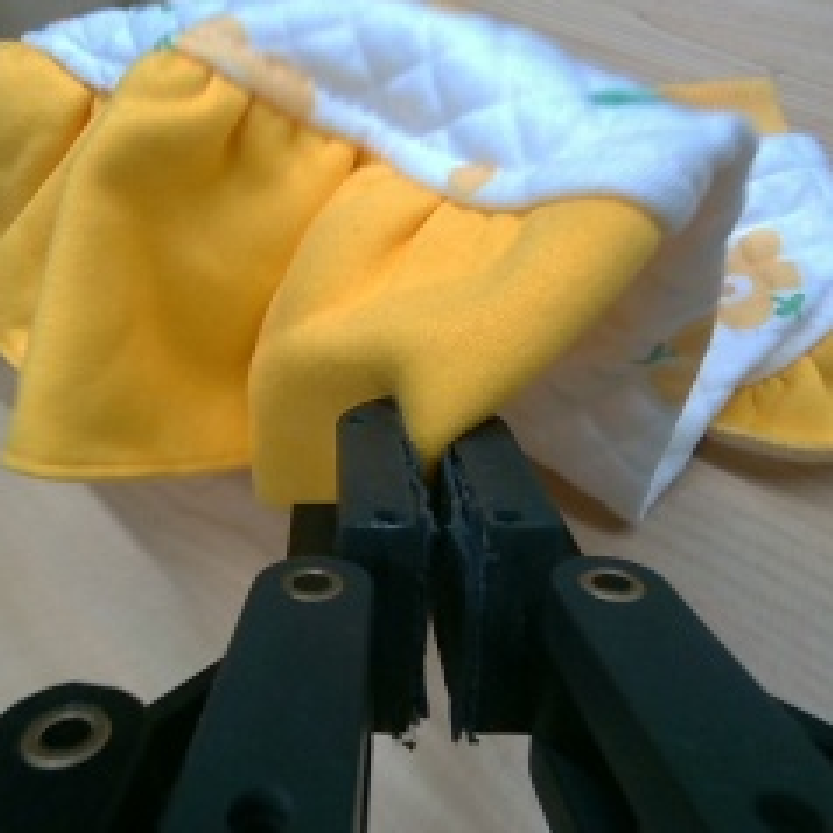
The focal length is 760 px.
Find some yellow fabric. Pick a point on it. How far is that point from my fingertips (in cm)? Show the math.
Where the fingertips would meet: at (409, 456), depth ≈ 11.2 cm
Yellow fabric: at (183, 246), depth ≈ 14.8 cm
Ahead = object depth - fingertip depth = 14.8 - 11.2 = 3.6 cm
Right of the fingertips ≈ -4.1 cm
Down from the fingertips ≈ -3.9 cm
Distance = √(ahead² + right² + down²) = √(3.6² + (-4.1)² + (-3.9)²) = 6.7 cm
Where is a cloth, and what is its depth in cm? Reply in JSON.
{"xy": [309, 204], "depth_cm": 14.7}
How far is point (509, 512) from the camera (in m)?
0.078
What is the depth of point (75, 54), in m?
0.177
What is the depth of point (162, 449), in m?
0.160
